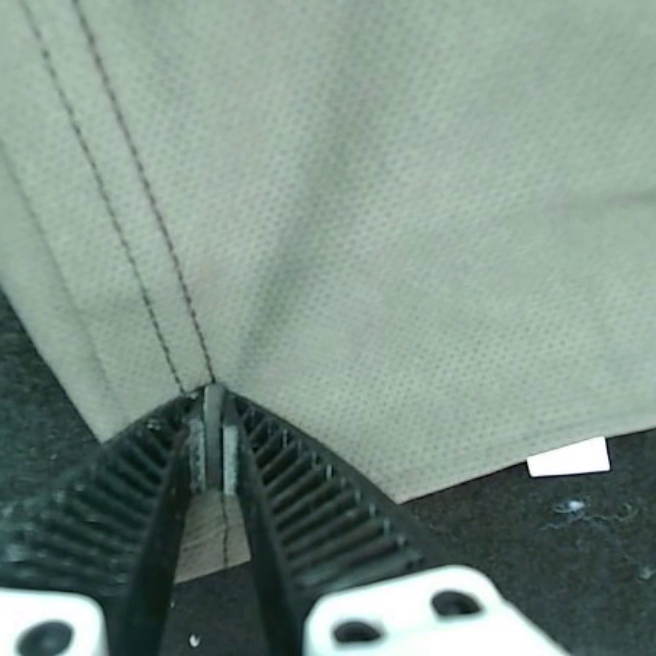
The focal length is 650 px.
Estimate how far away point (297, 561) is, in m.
0.100
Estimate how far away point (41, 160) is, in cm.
13.2
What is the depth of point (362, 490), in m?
0.113
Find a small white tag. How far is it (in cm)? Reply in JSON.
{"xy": [568, 461], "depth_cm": 16.3}
